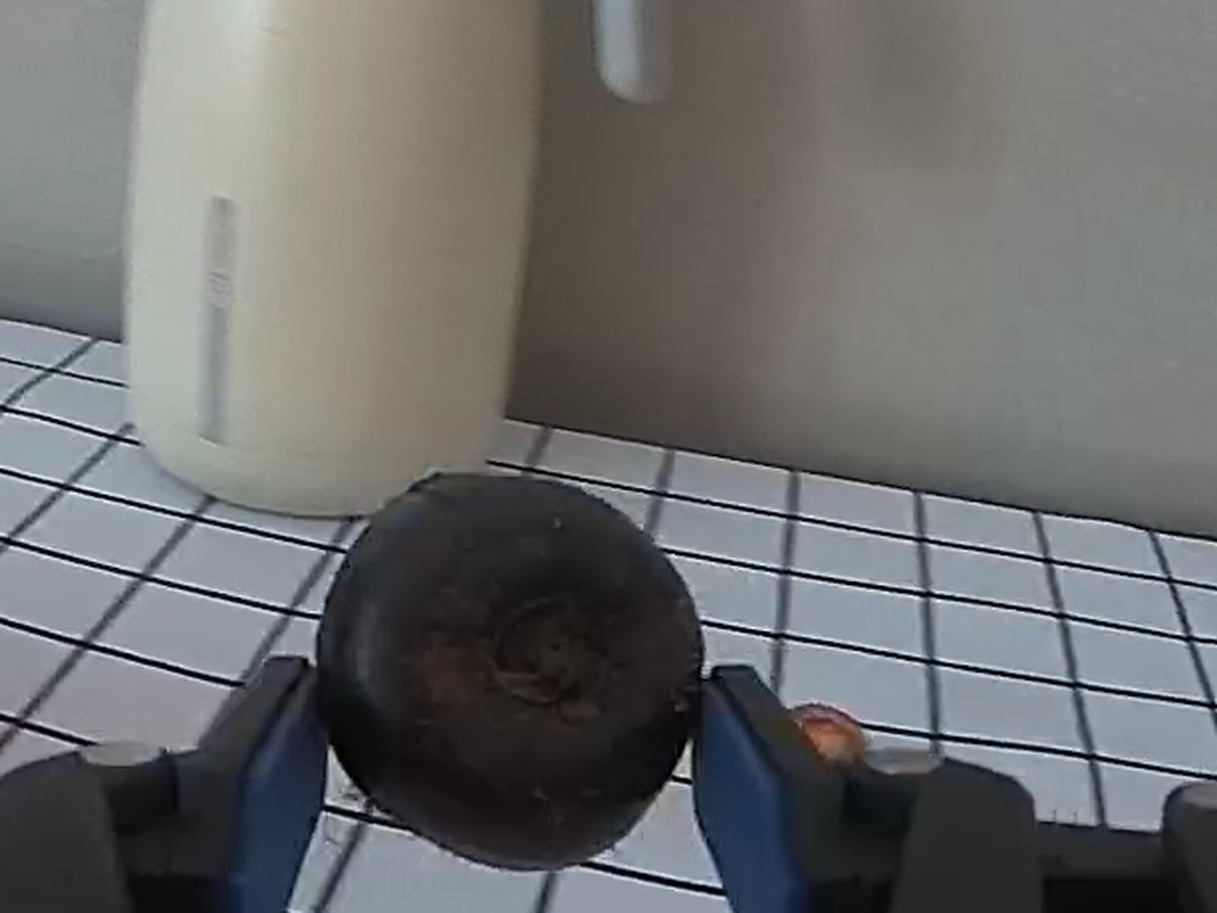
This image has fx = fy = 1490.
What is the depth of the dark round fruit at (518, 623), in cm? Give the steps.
Real span ≈ 3.7 cm
Endpoints: (461, 854), (554, 480)
Apparent span = √((554 − 461)² + (854 − 480)²) = 385 px
Distance = focal length × real span / apparent span = 1490 × 3.7 / 385 = 14.3 cm
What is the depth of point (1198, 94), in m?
0.50
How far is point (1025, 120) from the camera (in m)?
0.52
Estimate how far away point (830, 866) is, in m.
0.10
